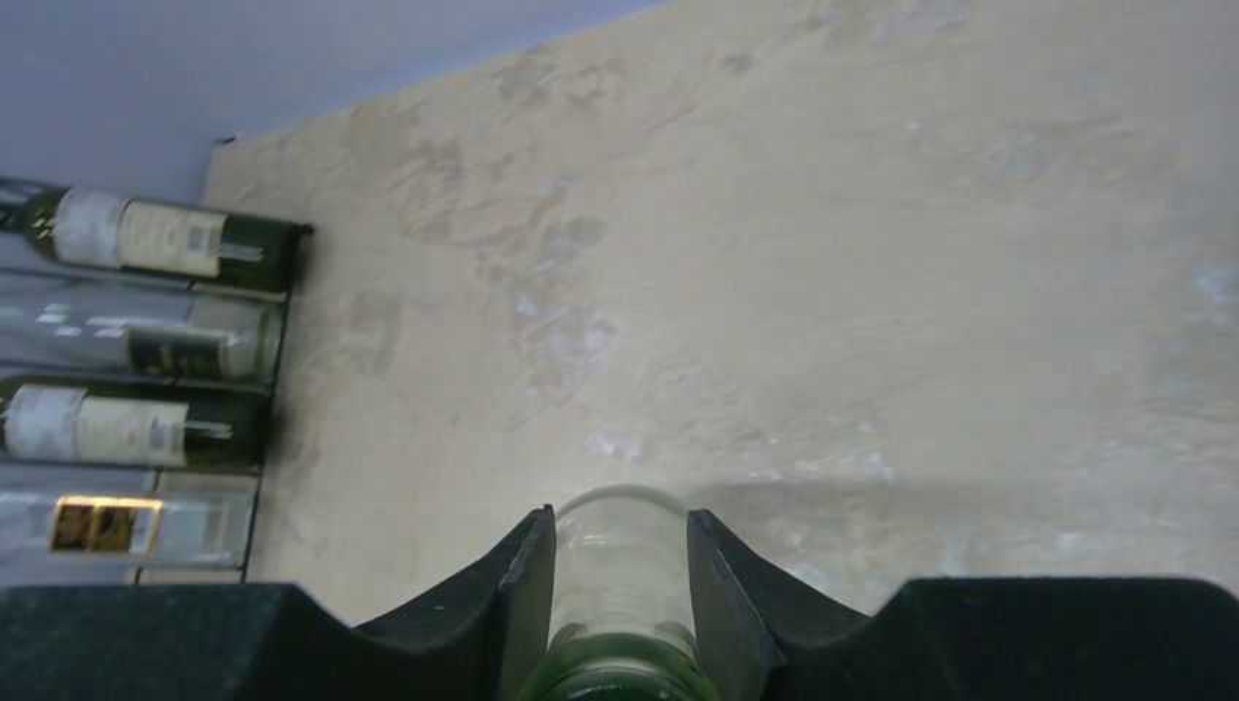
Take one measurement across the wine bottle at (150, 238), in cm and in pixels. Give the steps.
Real size ≈ 6.4 cm
Opposite edges: (145, 272), (156, 202)
Size in pixels = √((156 - 145)² + (272 - 202)²) = 71 px
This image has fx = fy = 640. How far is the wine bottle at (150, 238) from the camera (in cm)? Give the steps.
Depth = focal length · real size / size in pixels = 640 · 6.4 / 71 = 57.7 cm
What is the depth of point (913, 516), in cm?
34.3
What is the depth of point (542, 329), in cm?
49.0
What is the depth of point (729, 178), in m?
0.437
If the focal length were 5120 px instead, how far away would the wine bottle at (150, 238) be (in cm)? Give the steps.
Depth = focal length · real size / size in pixels = 5120 · 6.4 / 71 = 461.5 cm
